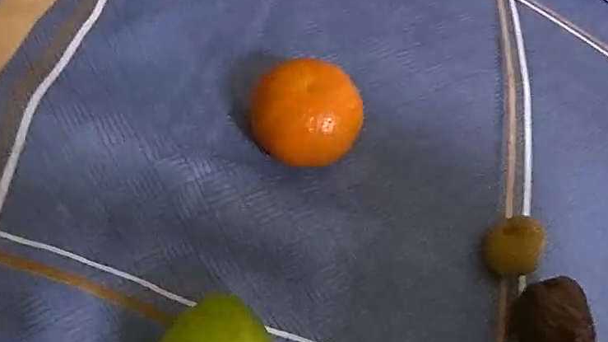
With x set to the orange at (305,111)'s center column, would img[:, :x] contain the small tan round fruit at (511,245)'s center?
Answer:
no
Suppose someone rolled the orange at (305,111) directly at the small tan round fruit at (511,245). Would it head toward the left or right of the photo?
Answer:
right
